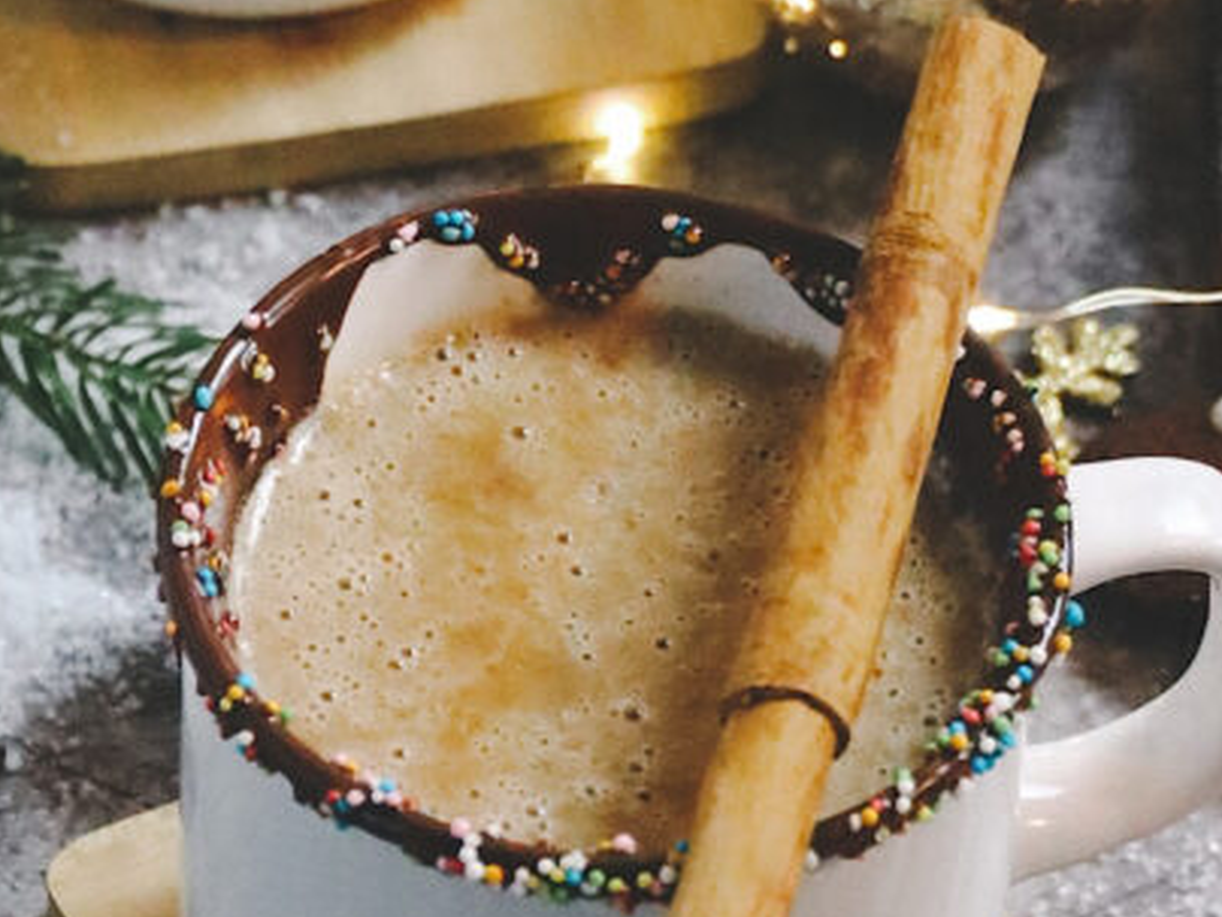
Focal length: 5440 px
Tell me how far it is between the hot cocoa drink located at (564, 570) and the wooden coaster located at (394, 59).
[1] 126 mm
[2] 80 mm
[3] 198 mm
[1] 126 mm
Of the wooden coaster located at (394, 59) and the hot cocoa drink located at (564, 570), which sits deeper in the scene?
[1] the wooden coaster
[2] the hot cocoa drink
[1] the wooden coaster
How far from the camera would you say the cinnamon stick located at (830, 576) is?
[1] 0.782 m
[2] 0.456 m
[2] 0.456 m
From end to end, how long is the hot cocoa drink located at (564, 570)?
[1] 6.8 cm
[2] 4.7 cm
[1] 6.8 cm
